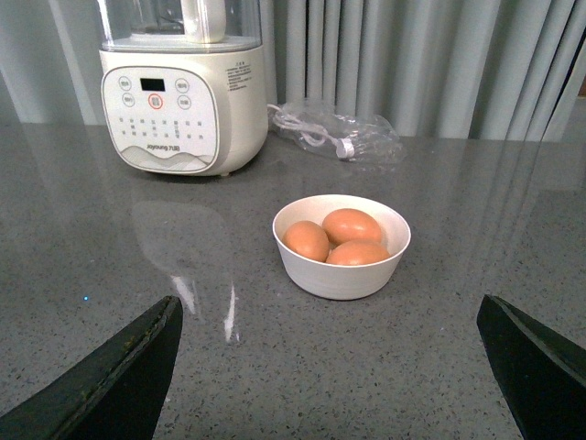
camera frame: the location of the white bowl at pixel (330, 281) relative to the topmost egg at pixel (344, 225), as left/right, up/down, forward/back distances?
=> 18 millimeters left, 44 millimeters down, 51 millimeters back.
Does the width of the white bowl at pixel (330, 281) exceed 70 millimeters?
=> Yes.
